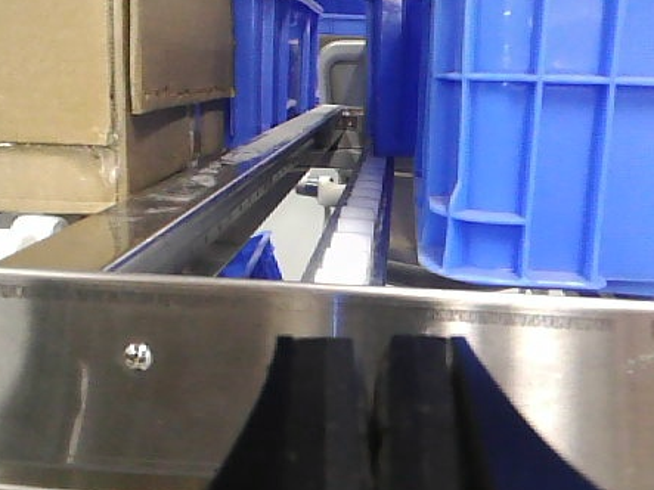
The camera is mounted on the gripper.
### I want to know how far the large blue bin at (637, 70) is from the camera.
257 mm

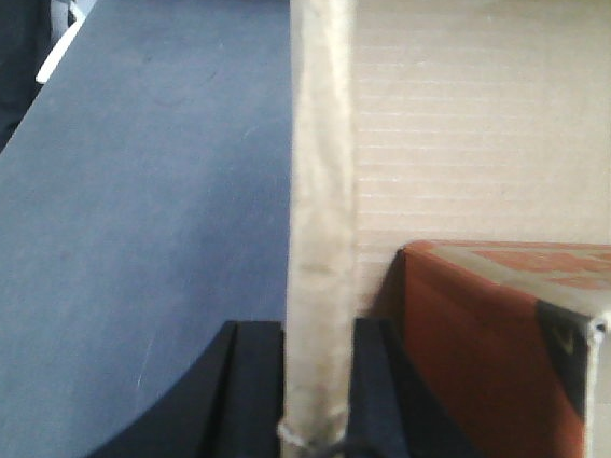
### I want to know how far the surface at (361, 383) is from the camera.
86 mm

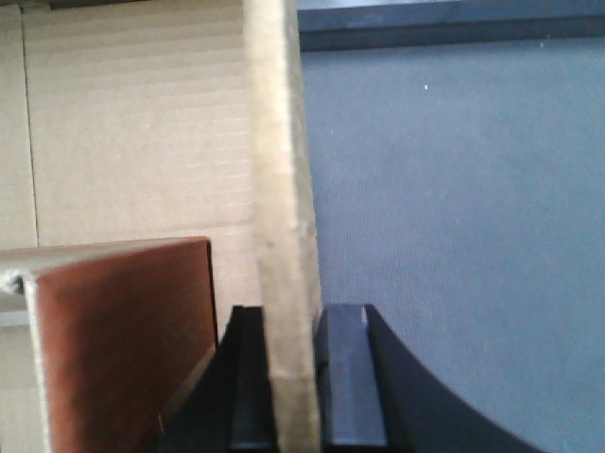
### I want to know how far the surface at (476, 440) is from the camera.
63 mm

